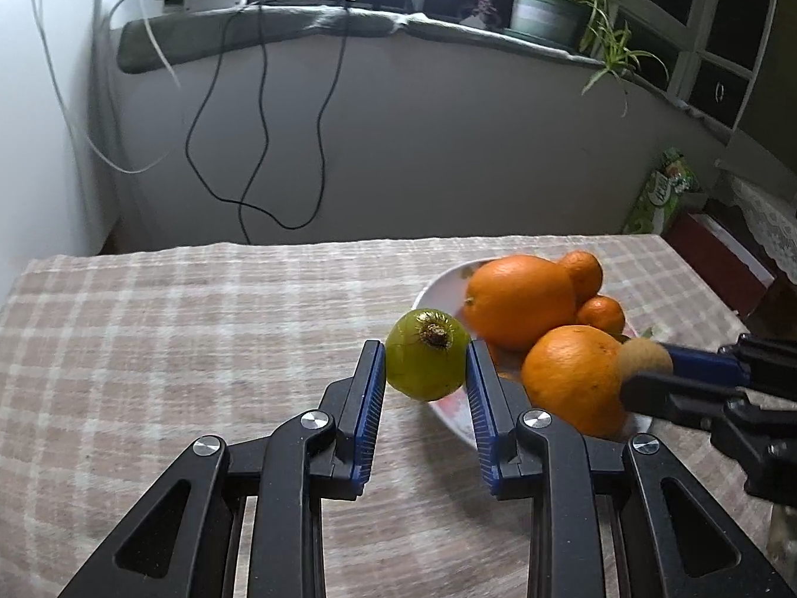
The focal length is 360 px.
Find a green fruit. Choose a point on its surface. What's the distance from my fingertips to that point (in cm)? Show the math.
Where the fingertips would meet: at (425, 352), depth ~ 13.1 cm
Green fruit: at (427, 343), depth ~ 11.6 cm
Ahead = object depth - fingertip depth = 11.6 - 13.1 = -1.5 cm
Right of the fingertips ~ 0.1 cm
Down from the fingertips ~ -0.7 cm
Straight-line distance = sqrt(ahead**2 + right**2 + down**2) = sqrt((-1.5)**2 + 0.1**2 + (-0.7)**2) = 1.7 cm
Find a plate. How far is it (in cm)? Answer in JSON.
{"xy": [444, 295], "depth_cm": 25.2}
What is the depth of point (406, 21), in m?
0.441
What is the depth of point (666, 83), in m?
1.565
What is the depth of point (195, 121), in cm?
41.4
